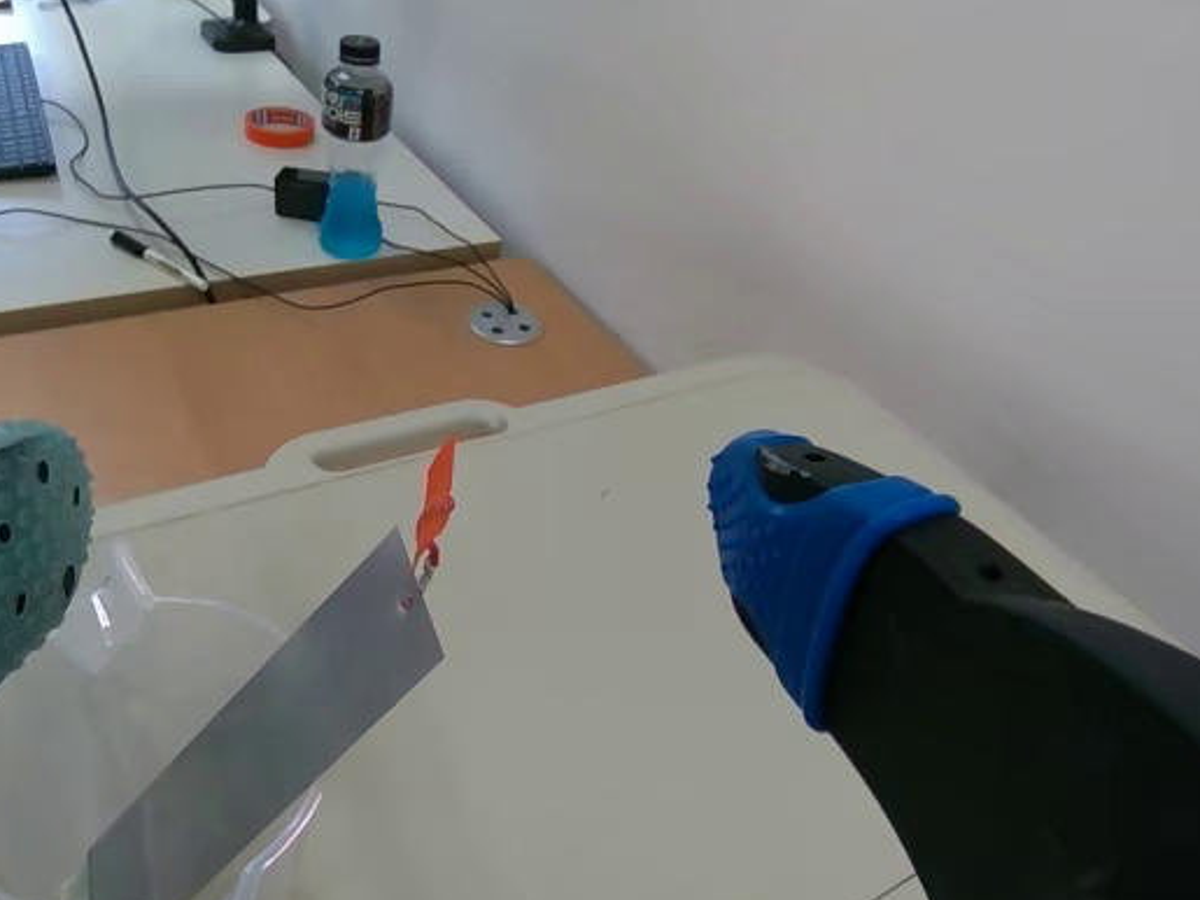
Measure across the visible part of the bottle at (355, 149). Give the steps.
True size ≈ 22.3 cm
Opposite edges: (349, 258), (362, 37)
Size in pixels = √((362 − 349)² + (258 − 37)²) = 221 px
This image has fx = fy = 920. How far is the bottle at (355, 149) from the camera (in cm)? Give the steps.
Depth = focal length × true size / size in pixels = 920 × 22.3 / 221 = 92.8 cm
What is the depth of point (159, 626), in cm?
25.5
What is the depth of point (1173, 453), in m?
0.523
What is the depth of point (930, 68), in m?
0.596
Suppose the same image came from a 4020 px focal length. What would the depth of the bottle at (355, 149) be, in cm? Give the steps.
Depth = focal length × true size / size in pixels = 4020 × 22.3 / 221 = 405.6 cm
